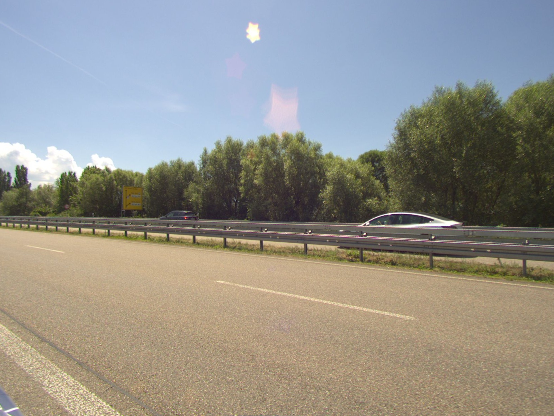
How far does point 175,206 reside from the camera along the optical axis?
5009 cm

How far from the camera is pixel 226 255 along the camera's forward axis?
38.1 feet

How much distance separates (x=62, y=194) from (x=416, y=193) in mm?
78227

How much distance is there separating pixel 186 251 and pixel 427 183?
74.7ft

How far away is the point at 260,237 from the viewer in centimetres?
1273

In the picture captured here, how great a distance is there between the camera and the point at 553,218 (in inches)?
915

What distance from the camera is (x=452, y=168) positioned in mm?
25752

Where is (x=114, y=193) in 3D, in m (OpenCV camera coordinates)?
(-28.87, -2.48, 59.66)

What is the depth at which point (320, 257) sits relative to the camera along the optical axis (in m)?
10.9

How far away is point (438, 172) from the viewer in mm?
26073

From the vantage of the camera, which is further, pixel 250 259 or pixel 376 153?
pixel 376 153

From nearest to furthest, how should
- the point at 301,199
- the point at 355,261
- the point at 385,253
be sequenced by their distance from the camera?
the point at 355,261 < the point at 385,253 < the point at 301,199

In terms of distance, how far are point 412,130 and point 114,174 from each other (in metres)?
52.0

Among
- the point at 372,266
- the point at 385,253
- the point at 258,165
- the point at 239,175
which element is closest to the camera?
the point at 372,266

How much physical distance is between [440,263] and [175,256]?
26.0 ft

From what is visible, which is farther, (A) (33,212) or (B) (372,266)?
(A) (33,212)

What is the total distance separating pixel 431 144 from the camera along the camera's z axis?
25596mm

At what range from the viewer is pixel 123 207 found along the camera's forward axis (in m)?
57.5

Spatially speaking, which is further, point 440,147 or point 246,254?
point 440,147

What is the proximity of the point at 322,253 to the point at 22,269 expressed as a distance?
8.84 m

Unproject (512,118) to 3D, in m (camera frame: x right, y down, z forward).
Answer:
(16.01, -5.96, 24.46)

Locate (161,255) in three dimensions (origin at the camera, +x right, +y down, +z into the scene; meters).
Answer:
(-3.91, 1.56, 11.47)

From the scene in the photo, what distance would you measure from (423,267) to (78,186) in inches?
2905
